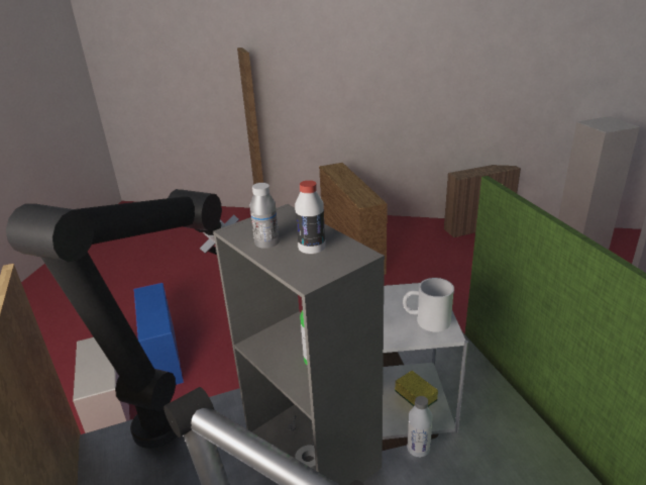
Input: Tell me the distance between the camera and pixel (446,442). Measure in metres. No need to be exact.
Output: 1.3 m.
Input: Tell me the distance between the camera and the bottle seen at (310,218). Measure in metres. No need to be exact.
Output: 1.0 m.
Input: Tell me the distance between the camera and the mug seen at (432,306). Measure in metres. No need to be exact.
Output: 1.2 m.
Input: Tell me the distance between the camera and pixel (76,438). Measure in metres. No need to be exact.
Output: 1.4 m.
